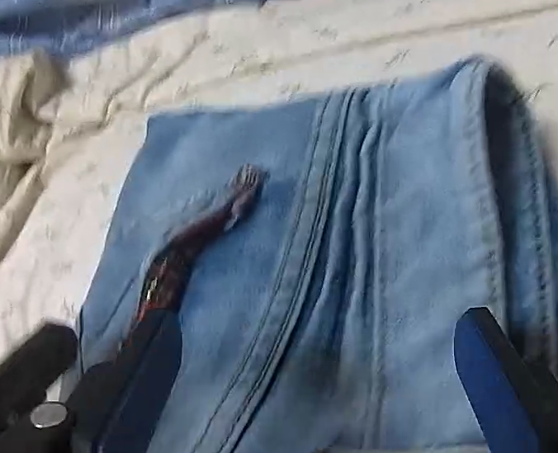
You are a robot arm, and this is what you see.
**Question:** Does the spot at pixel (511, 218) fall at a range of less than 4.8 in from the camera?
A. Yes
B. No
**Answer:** B

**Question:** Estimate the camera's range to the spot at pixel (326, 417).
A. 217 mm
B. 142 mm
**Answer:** B

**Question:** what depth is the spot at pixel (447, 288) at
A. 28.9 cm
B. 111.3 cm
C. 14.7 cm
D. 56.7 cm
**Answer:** C

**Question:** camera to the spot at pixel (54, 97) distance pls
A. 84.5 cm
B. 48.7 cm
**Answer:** B

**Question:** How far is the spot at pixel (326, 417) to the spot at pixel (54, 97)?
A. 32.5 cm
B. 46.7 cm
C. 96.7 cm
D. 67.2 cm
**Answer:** B

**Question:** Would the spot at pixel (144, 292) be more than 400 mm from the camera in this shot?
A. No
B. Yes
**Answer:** A

